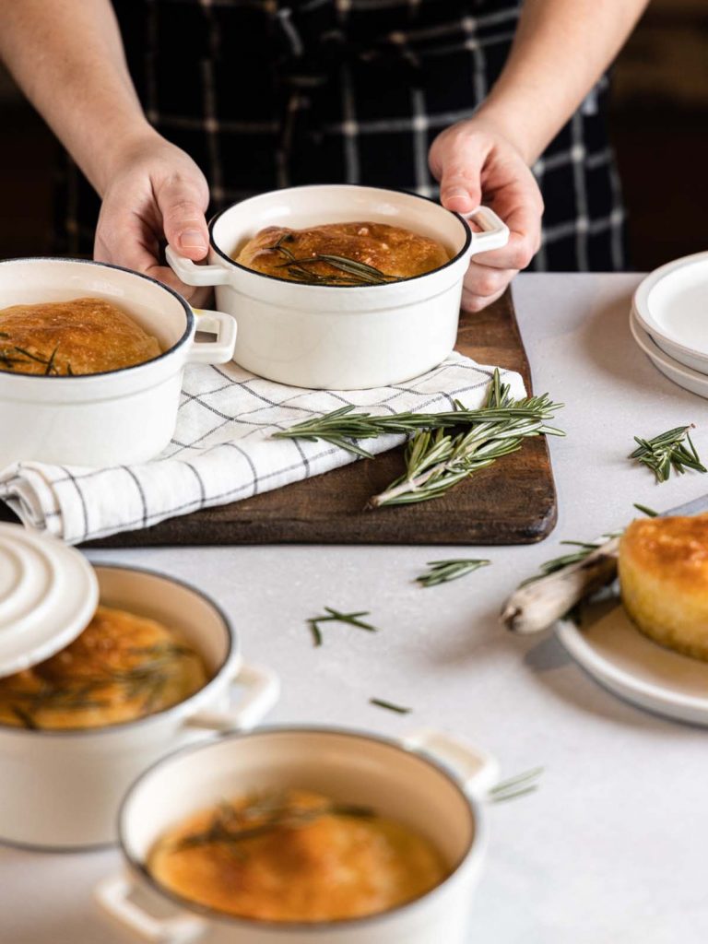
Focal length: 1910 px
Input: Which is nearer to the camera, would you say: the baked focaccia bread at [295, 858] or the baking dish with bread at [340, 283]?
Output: The baked focaccia bread.
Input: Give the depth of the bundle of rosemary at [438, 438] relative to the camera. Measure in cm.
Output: About 80.9 cm.
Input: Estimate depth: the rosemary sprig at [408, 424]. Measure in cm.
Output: About 81.6 cm.
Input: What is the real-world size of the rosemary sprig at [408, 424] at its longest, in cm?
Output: About 12.4 cm.
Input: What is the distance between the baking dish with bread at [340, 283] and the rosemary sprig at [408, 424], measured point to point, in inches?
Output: About 2.9 in.
